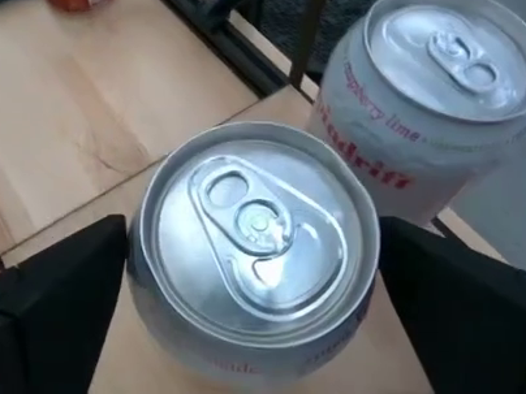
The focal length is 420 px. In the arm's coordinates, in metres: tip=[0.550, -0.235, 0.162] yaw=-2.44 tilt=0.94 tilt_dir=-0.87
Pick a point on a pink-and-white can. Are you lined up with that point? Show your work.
Pink-and-white can: at (255, 238)
Spot straight below the gripper: (255, 234)
Offset right in the image ≈ -0.001 m
Offset up in the image ≈ -0.008 m
Image right, in the arm's axes = (cos(yaw), sin(yaw)) = (cos(-2.44), sin(-2.44)) = (-0.764, -0.645)
Image up, in the arm's axes = (-sin(yaw), cos(yaw)) = (0.645, -0.764)
Move = offset right · image right + offset up · image up = -0.001 · (-0.764, -0.645) + (-0.008) · (0.645, -0.764) = (-0.004, 0.007) m
Goal = tip + move = (0.550, -0.235) + (-0.004, 0.007) = (0.546, -0.228) m
Length of the move = √((-0.004)² + 0.007²) = 0.008 m
Lined up (within 0.02 m)? 0.008 < 0.02, so yes
